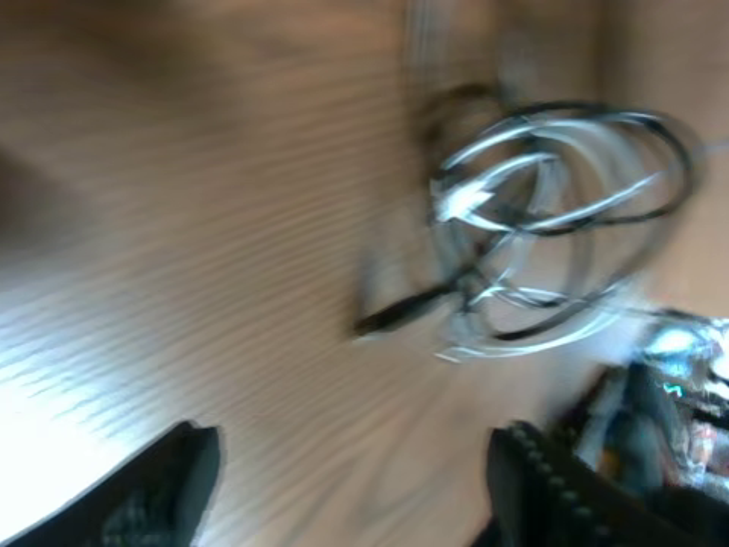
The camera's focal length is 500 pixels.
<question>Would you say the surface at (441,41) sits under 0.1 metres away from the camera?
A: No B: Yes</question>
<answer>A: No</answer>
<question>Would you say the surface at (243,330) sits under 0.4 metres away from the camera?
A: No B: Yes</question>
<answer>B: Yes</answer>
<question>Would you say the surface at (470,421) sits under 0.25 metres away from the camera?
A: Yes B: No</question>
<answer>B: No</answer>
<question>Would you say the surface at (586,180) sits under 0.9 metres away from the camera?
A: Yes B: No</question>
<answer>A: Yes</answer>
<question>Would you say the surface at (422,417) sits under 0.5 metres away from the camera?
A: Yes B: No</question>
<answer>A: Yes</answer>
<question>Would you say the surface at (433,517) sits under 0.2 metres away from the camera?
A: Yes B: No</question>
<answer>B: No</answer>
